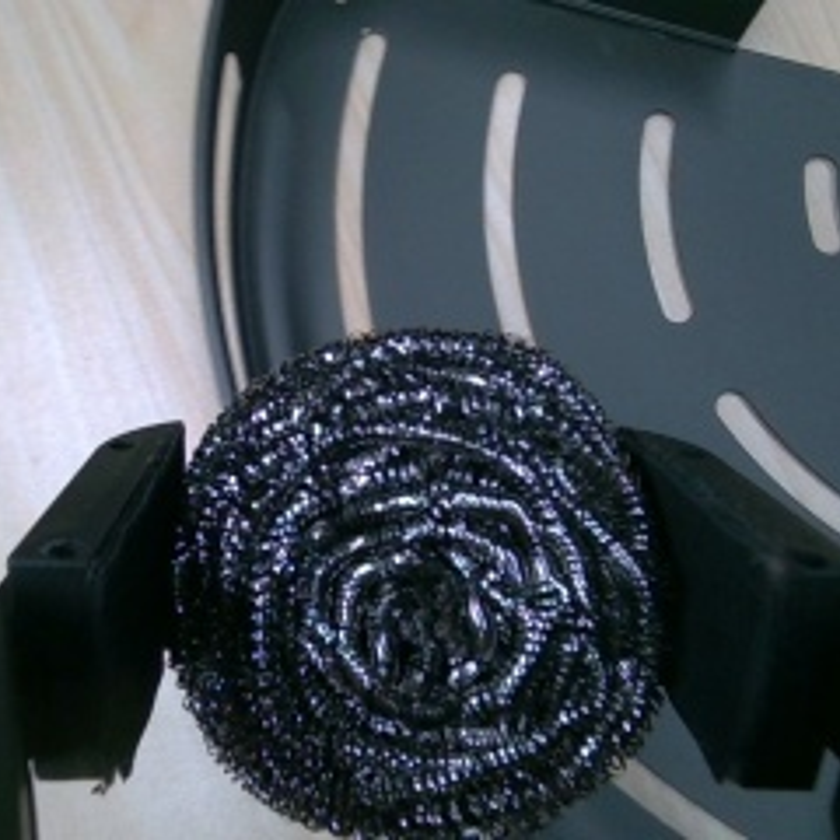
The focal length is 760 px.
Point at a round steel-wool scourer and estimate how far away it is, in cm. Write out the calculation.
Position in the image: (418, 649)
Opposite edges: (176, 584), (659, 584)
Span in the image = 659 − 176 = 483 px
Real span ≈ 4.8 cm
Depth = focal length × real span / span in the image = 760 × 4.8 / 483 = 7.6 cm
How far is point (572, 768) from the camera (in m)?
0.073
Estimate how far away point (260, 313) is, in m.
0.204
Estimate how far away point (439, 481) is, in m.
0.072
